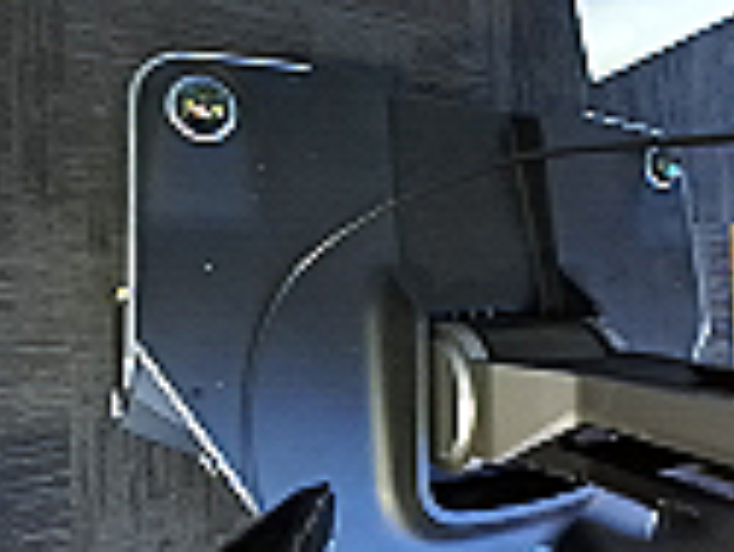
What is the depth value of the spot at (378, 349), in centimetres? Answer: around 46.7 cm
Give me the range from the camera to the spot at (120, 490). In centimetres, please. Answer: around 66.3 cm
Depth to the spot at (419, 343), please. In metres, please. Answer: around 0.442 m
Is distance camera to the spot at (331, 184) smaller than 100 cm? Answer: yes
